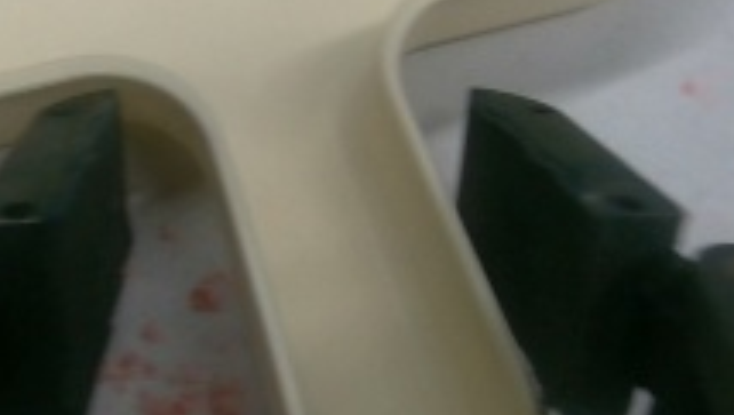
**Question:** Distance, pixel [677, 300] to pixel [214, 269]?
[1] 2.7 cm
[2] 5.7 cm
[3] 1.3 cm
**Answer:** [2]

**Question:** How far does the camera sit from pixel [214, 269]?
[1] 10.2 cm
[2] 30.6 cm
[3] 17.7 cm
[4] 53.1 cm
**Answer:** [1]

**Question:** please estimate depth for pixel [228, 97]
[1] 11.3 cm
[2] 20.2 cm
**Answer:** [1]

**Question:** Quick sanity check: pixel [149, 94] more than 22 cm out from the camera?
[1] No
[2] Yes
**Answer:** [1]

